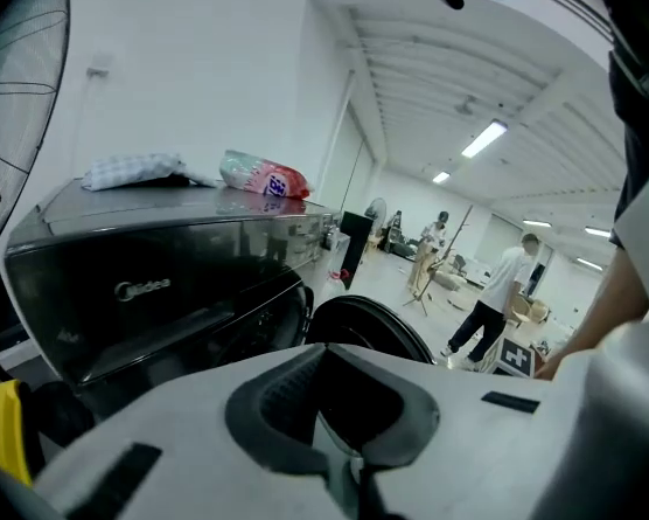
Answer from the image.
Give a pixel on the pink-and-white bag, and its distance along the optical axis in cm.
(263, 178), 43 cm
